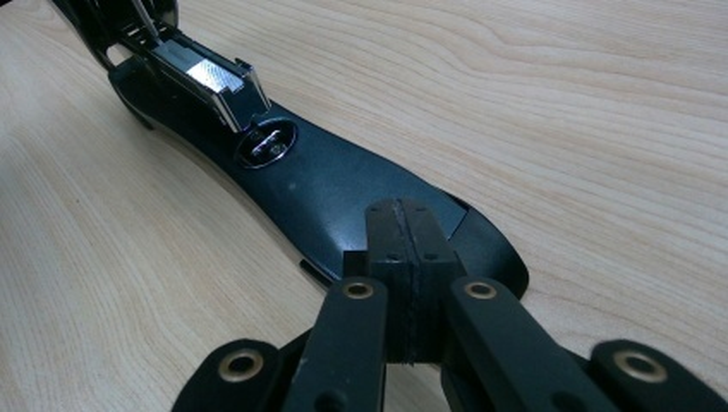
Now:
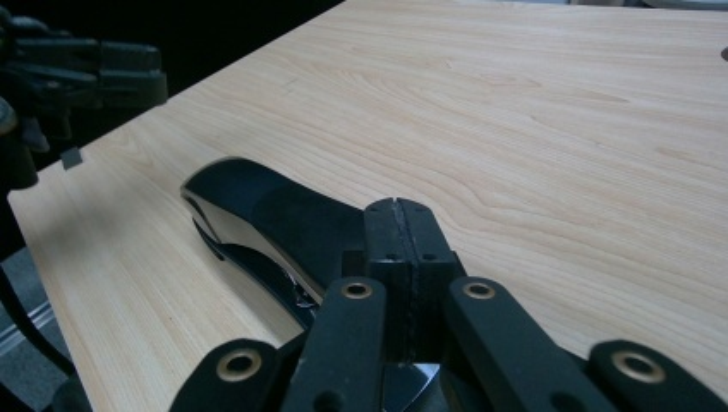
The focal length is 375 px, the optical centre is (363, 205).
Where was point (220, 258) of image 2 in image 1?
[149, 127]
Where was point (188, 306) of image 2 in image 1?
[101, 185]
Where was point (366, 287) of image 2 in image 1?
on the gripper
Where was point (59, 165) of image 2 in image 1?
out of view
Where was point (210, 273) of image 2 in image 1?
[133, 145]
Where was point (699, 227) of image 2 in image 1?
out of view
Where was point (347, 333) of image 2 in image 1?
on the gripper
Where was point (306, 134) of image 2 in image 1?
out of view
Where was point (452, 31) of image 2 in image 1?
out of view
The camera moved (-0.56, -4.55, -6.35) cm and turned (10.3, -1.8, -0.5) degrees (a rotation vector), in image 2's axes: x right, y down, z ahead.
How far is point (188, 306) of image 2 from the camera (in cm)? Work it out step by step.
Match in image 1: (101, 185)
Lens distortion: small
Corrected for the turn = (101, 185) rotated by (-10.3, 1.8, 0.5) degrees = (117, 250)
Shift in x = 117 − 188 = -71 px
Pixels from centre = 117 − 363 = -246 px
Depth = (focal length × move right − pixels from centre × move ahead) / shift = (375 × (-0.56) − (-246) × (-6.35)) / (-71) = (-210 − 1562.1) / (-71) = -1772.1 / (-71) = 25.0 cm
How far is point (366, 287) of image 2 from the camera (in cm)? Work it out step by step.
Match in image 1: it moves with the camera, so can't triangulate
Depth by eye ≈ 7.1 cm
